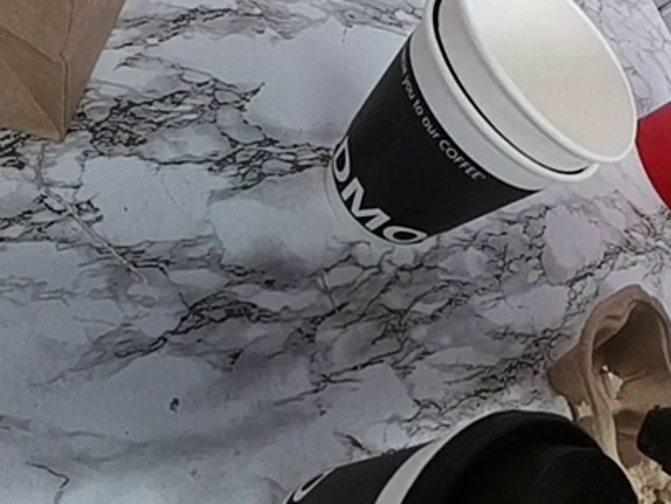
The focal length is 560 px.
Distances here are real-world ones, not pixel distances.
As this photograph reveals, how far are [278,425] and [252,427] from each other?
0.011 m

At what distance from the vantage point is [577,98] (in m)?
0.173

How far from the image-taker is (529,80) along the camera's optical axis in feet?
0.528

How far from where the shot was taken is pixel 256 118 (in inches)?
10.49

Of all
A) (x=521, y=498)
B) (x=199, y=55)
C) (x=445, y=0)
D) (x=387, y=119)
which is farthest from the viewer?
(x=199, y=55)

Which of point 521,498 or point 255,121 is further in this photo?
point 255,121

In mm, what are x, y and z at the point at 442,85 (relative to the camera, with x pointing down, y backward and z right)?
(-55, -175, 34)

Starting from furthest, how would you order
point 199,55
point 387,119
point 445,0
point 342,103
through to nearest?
point 342,103 > point 199,55 > point 387,119 > point 445,0

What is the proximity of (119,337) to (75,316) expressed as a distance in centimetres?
2.0

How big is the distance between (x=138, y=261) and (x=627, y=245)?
0.336 metres

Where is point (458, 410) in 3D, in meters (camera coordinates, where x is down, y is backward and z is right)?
(0.077, -0.259, 0.060)

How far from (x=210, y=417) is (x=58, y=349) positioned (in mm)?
65

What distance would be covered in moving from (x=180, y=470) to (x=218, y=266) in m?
0.085

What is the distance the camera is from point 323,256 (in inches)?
10.07

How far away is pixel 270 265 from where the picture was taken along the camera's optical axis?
9.52 inches

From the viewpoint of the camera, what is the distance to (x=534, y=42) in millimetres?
174

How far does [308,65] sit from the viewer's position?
11.57 inches

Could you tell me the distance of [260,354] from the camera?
0.226 metres

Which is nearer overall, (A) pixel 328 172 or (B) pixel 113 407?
(B) pixel 113 407

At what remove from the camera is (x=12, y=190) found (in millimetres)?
202

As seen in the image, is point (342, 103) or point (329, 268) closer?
point (329, 268)

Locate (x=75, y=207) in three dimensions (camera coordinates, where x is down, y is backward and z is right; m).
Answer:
(-0.020, -0.212, -0.106)

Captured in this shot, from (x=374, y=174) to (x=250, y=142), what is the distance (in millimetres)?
68
